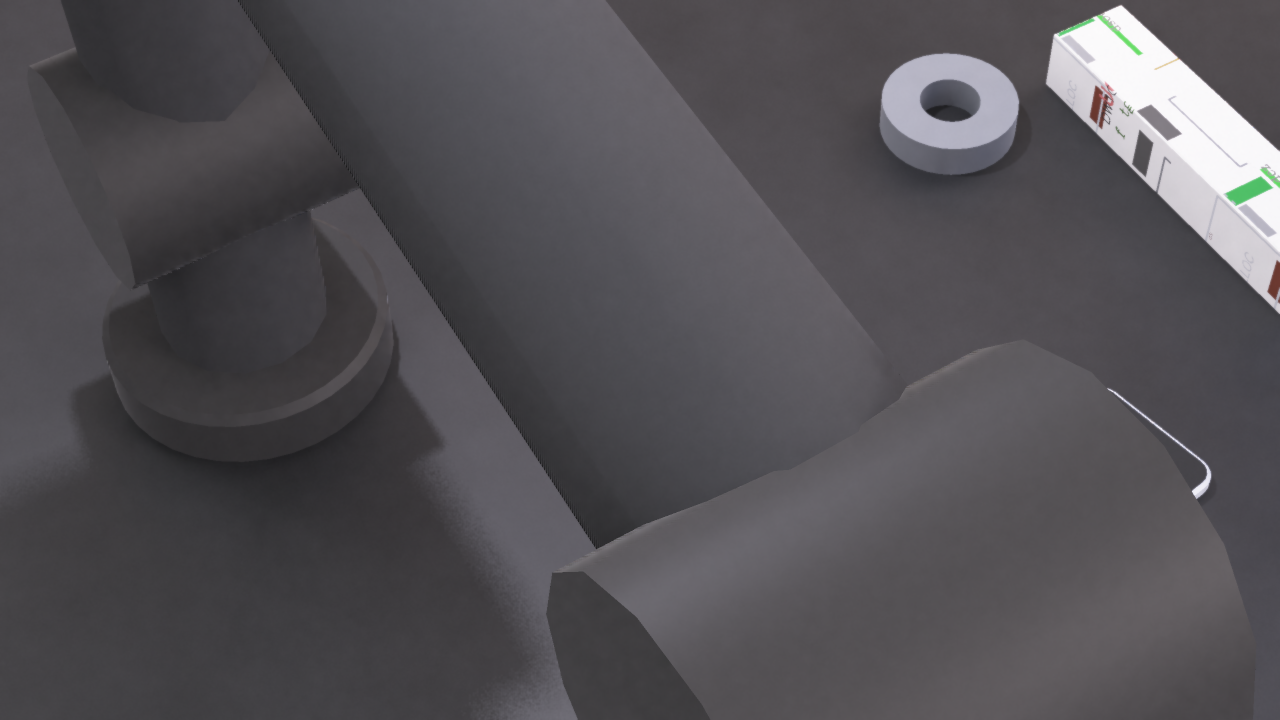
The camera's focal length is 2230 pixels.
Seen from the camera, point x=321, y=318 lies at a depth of 106.2 cm.
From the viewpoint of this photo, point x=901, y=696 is 43.0 cm away.
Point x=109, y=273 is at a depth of 113.4 cm.
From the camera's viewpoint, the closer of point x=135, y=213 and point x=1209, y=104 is point x=135, y=213.
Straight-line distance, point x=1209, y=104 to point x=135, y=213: 55.1 cm.
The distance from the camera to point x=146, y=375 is 104.6 cm.
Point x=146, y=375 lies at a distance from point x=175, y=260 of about 11.1 cm.
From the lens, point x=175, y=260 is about 95.3 cm away.
